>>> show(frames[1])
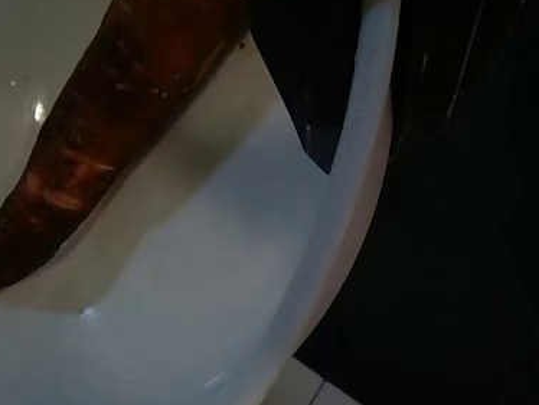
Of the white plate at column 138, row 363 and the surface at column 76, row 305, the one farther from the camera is the surface at column 76, row 305.
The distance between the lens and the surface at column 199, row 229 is 142 millimetres.
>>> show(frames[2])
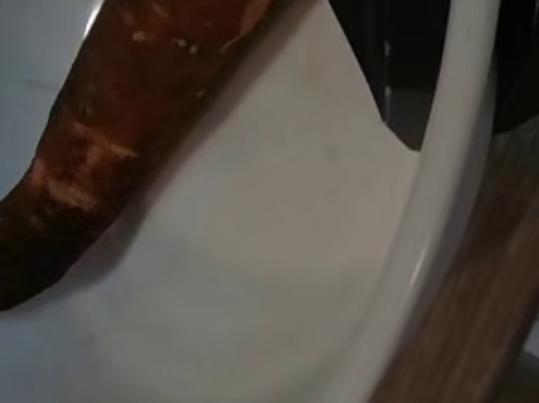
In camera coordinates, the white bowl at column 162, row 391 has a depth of 139 millimetres.
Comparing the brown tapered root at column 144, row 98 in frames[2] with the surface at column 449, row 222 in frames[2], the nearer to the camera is the surface at column 449, row 222 in frames[2].
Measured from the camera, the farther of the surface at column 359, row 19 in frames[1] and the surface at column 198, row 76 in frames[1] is the surface at column 198, row 76 in frames[1].
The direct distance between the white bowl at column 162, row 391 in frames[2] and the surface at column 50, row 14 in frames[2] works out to 89 millimetres.
